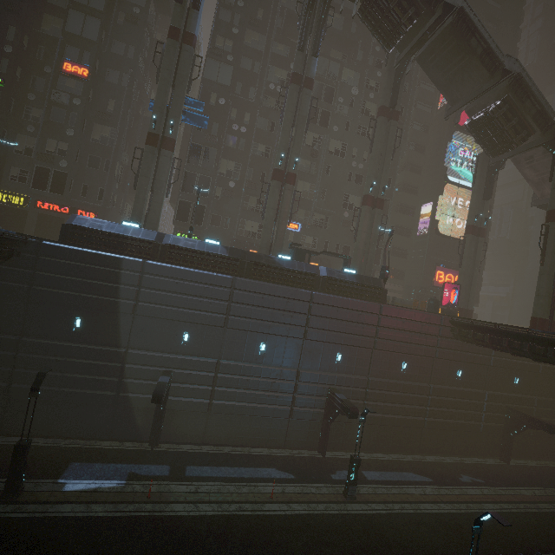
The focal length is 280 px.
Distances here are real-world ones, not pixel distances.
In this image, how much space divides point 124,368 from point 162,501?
791cm

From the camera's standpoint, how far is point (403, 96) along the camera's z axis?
33938 millimetres

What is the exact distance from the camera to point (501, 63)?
2248 centimetres

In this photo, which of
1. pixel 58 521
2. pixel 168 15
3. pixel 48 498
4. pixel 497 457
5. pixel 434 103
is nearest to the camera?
pixel 58 521

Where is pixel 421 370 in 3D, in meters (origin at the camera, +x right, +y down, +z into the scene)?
(12.20, 7.93, 23.59)

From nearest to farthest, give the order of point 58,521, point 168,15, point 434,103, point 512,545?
point 58,521 < point 512,545 < point 168,15 < point 434,103

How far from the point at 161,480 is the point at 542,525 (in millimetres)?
23687

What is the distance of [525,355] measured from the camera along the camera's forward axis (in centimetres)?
1848

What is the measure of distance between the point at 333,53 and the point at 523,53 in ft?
175

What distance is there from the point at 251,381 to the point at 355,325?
901 centimetres

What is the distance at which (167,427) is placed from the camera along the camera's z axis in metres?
18.9

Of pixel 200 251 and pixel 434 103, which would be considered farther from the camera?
pixel 434 103

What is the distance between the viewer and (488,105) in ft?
85.1

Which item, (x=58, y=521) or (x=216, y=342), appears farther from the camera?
(x=216, y=342)

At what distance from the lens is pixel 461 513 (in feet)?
56.7

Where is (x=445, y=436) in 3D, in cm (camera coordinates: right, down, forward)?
(1464, 1389, 2422)

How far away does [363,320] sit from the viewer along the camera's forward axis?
869 inches

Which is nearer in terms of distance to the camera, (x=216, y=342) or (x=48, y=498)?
(x=48, y=498)

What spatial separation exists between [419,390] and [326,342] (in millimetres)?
9401

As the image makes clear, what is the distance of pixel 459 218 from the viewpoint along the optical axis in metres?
36.4

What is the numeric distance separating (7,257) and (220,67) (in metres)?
26.3

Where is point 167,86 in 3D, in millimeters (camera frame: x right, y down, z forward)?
(-8975, -15644, 22703)

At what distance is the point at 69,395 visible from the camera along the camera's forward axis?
17375 mm
